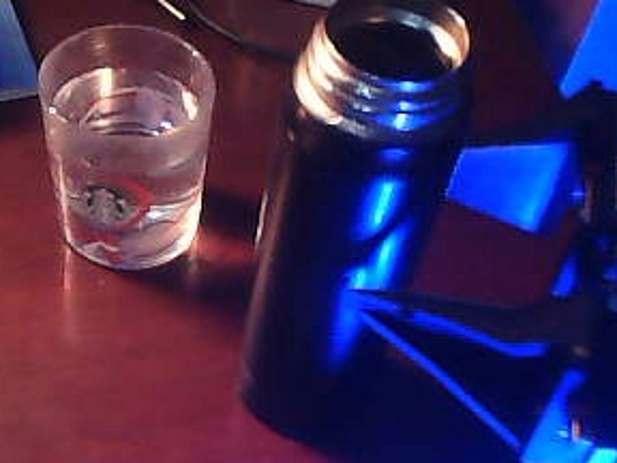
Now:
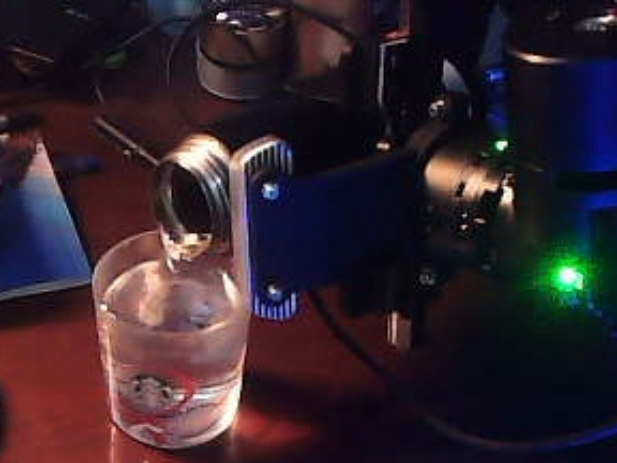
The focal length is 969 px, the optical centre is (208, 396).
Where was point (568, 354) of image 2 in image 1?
hidden
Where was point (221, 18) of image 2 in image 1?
out of view
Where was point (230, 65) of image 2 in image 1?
out of view
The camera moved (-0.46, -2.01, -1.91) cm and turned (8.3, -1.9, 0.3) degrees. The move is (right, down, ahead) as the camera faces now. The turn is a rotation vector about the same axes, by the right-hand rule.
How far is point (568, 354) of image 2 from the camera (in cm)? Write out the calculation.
Match in image 1: hidden, so can't triangulate
Depth by eye ~ 57.7 cm
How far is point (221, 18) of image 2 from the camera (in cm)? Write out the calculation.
Match in image 1: out of view, so can't triangulate
Depth by eye ~ 69.4 cm
